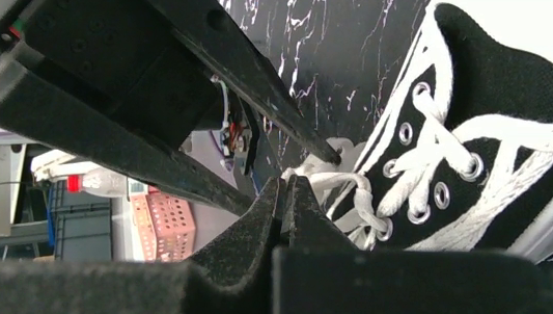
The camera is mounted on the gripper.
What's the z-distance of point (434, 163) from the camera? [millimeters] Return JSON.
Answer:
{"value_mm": 146}
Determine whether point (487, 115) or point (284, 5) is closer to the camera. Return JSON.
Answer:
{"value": "point (487, 115)"}
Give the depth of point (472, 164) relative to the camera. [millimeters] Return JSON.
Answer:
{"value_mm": 129}
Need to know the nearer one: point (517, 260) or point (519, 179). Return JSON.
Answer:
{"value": "point (517, 260)"}
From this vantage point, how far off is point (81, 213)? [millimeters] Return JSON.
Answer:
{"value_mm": 3270}
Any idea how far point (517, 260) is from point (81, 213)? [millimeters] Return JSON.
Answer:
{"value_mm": 3537}
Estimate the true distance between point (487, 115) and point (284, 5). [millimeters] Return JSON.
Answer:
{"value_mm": 307}
